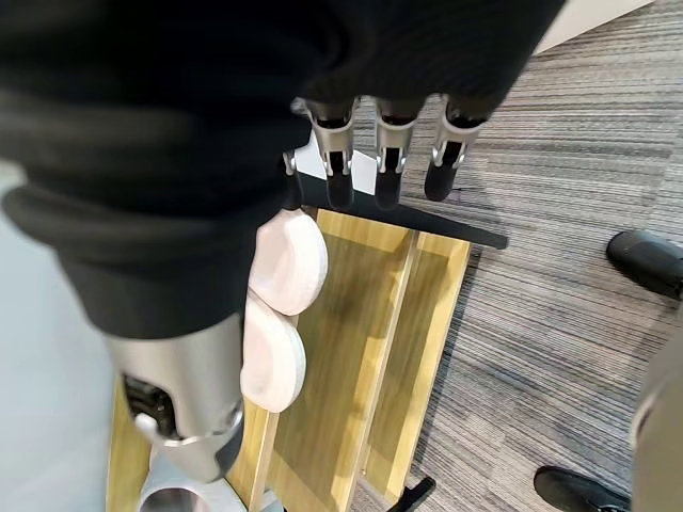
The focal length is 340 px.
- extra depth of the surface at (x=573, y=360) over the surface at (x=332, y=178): 14 inches
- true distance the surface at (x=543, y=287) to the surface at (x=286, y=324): 18 inches
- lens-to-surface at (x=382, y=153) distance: 6 inches
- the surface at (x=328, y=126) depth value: 5 inches
